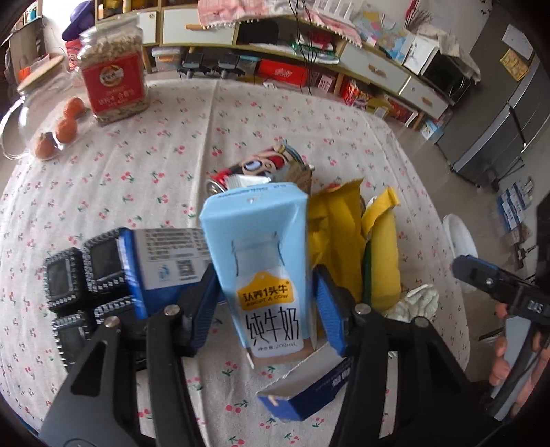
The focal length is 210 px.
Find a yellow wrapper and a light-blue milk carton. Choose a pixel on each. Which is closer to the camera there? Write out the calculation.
Yellow wrapper: at (339, 241), depth ≈ 14.1 cm
Light-blue milk carton: at (261, 261), depth ≈ 9.4 cm
Depths: 9.4 < 14.1
Closer to the camera: light-blue milk carton
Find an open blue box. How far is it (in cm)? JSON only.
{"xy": [309, 389], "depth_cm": 9.8}
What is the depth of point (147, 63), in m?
0.794
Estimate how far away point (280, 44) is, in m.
0.848
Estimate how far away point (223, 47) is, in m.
0.812
